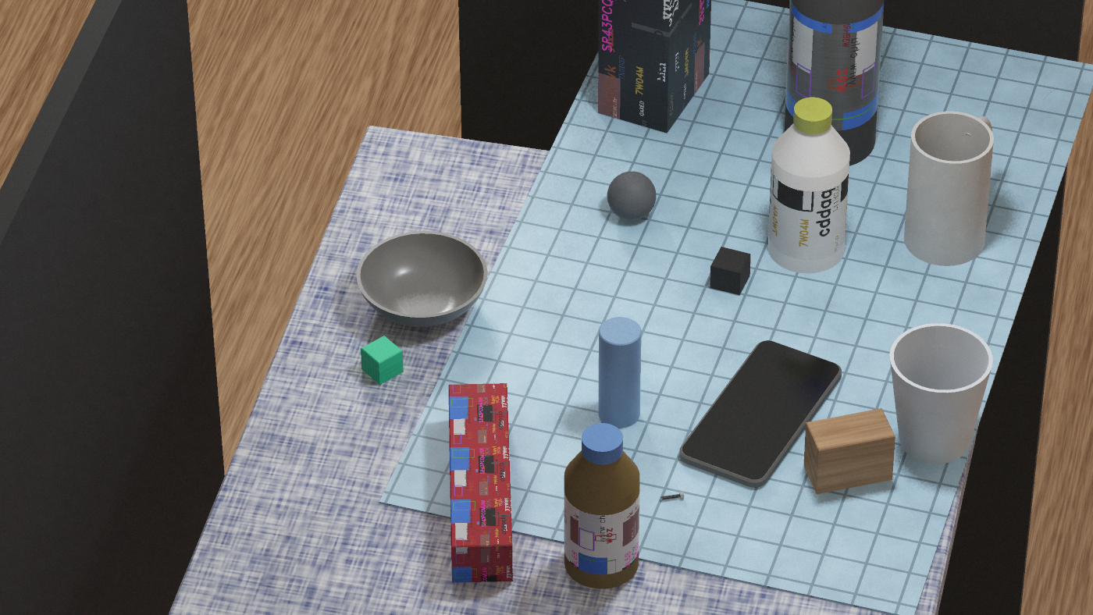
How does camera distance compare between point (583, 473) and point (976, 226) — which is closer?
point (583, 473)

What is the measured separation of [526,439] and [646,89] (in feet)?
1.283

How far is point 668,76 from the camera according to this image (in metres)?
3.374

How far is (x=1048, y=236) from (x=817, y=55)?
571mm

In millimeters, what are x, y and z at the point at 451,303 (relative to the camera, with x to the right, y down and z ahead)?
(-75, -3, 3252)

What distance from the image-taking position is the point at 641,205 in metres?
3.308

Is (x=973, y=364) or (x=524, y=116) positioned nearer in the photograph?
(x=973, y=364)

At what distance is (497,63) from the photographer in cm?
381.3

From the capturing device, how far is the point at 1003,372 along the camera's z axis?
3.925m

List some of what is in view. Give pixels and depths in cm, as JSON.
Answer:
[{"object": "cube", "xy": [382, 360], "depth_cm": 317.7}, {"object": "block", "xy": [849, 451], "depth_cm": 307.2}]

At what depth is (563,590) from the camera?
302.3 centimetres

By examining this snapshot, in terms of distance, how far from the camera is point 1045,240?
3.806 m

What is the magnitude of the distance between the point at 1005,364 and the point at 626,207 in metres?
0.729

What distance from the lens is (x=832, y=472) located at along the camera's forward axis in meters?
3.083

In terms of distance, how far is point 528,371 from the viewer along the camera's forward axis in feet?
10.493

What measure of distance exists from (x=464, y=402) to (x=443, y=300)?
16.0 centimetres

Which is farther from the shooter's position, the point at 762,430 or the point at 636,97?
the point at 636,97

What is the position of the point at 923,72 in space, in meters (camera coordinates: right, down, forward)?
(0.320, -0.199, 3.474)
